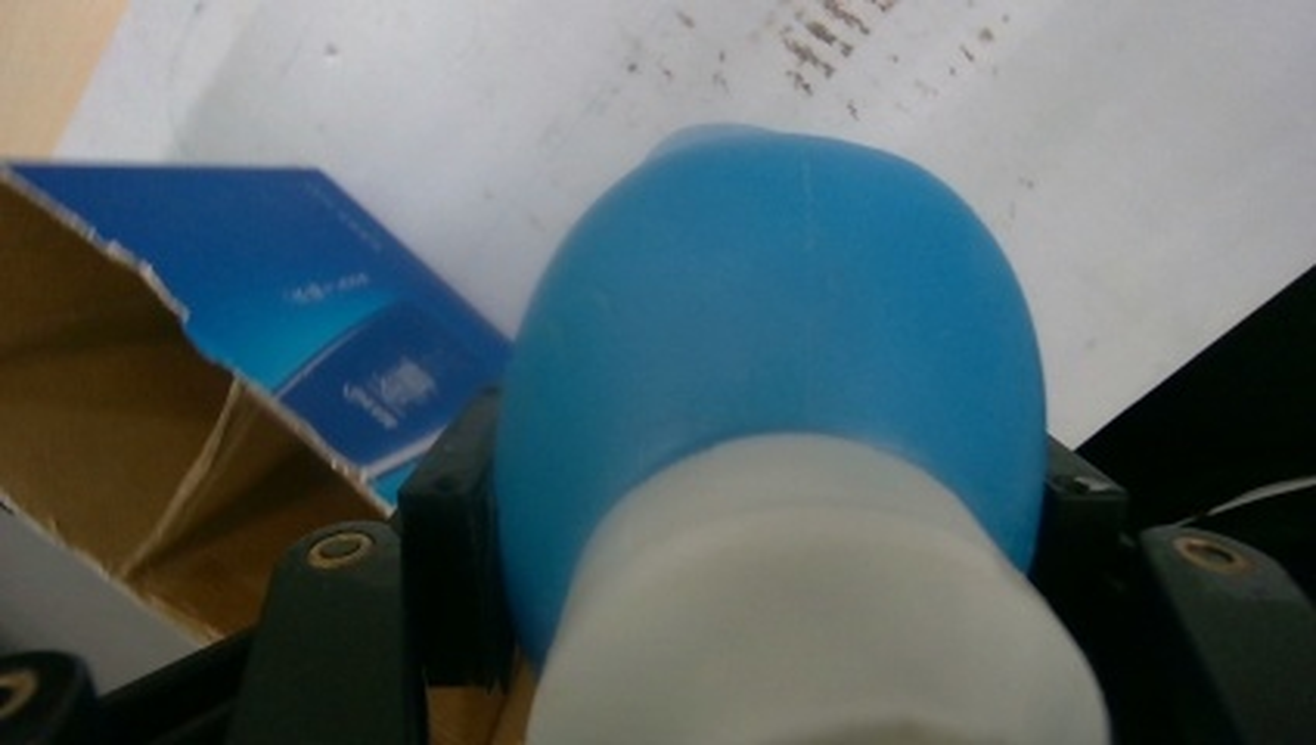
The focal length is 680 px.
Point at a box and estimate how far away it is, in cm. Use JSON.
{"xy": [243, 355], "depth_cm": 21.0}
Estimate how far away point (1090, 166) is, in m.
0.306
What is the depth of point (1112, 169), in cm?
30.6
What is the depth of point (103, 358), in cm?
29.0
